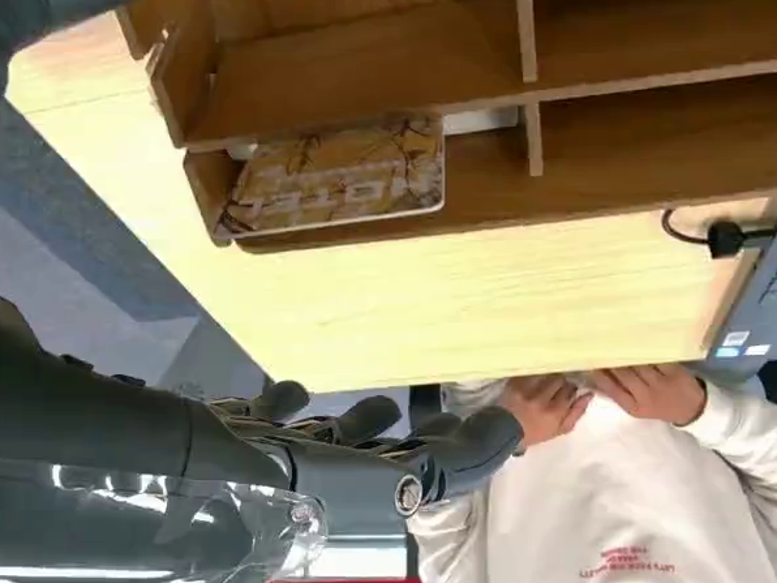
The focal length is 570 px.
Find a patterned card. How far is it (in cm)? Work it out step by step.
Pixel: (360, 175)
Opposite edges: (233, 189), (444, 161)
Size in the image = √((444 − 233)² + (189 − 161)²) = 213 px
True size ≈ 5.5 cm
Depth = focal length × true size / size in the image = 570 × 5.5 / 213 = 14.7 cm
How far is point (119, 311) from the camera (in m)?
2.106
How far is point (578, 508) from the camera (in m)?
0.856
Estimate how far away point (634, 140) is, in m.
0.168
